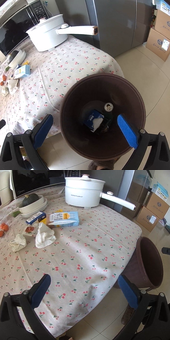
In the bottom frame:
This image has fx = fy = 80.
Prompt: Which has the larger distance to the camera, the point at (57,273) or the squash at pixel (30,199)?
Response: The squash at pixel (30,199) is further.

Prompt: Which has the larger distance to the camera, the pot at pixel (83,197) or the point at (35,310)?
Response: The pot at pixel (83,197) is further.

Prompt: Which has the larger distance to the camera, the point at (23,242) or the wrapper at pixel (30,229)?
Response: The wrapper at pixel (30,229) is further.

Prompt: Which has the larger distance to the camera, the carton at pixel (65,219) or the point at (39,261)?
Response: The carton at pixel (65,219) is further.

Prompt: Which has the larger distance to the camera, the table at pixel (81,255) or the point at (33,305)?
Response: The table at pixel (81,255) is further.

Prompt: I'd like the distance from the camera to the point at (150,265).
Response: Looks like 37.4 centimetres.

